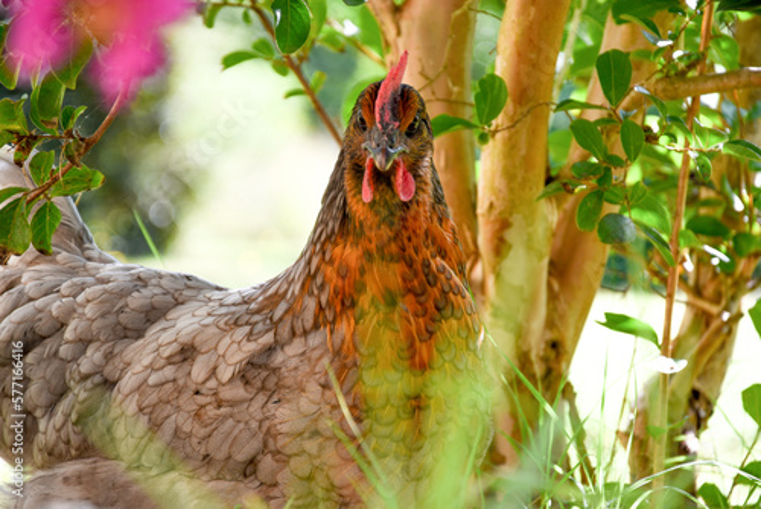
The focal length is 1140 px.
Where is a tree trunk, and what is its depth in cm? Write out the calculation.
Location: (580, 244)
Opposite edges: (547, 396), (629, 25)
Size in pixels = √((629 - 547)² + (396 - 25)²) = 380 px
Real size ≈ 21.2 cm
Distance = focal length × real size / size in pixels = 1140 × 21.2 / 380 = 63.6 cm
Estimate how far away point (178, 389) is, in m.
0.527
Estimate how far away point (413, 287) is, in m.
0.499
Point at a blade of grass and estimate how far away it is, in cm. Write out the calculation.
Location: (148, 238)
Opposite edges: (133, 209), (163, 267)
Size in pixels = √((163 - 133)² + (267 - 209)²) = 65 px
Real size ≈ 3.7 cm
Distance = focal length × real size / size in pixels = 1140 × 3.7 / 65 = 64.9 cm
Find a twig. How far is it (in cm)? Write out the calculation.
Location: (81, 150)
Opposite edges: (29, 203), (125, 87)
Size in pixels = √((125 - 29)² + (203 - 87)²) = 151 px
Real size ≈ 6.2 cm
Distance = focal length × real size / size in pixels = 1140 × 6.2 / 151 = 46.8 cm
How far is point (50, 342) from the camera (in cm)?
57.7
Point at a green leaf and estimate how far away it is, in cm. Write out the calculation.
Location: (630, 326)
Opposite edges: (597, 322), (659, 343)
Size in pixels = √((659 - 597)² + (343 - 322)²) = 65 px
Real size ≈ 3.0 cm
Distance = focal length × real size / size in pixels = 1140 × 3.0 / 65 = 52.6 cm
